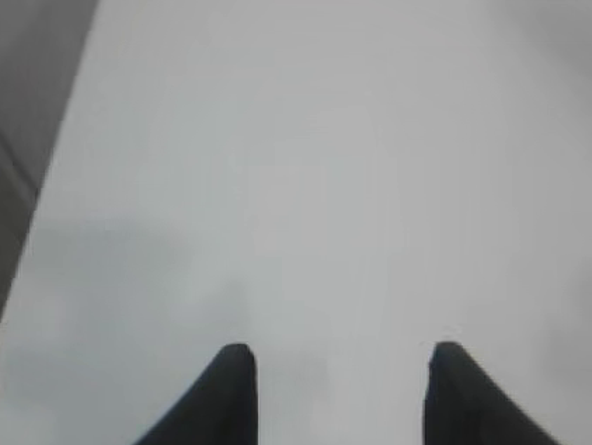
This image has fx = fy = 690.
In this image, which is closer: point (93, 89) or point (483, 310)? Point (483, 310) is nearer the lens.
How far apart, point to point, are point (263, 339) and point (178, 54)? Report lengths in mm. Best guess: 242 mm.
distance camera point (321, 96)
Report lengths in mm. It's roughly 469 mm from the lens.
Give me the range from the camera to point (263, 339). Report lengths in mm. Point (263, 339) sits about 366 mm away.
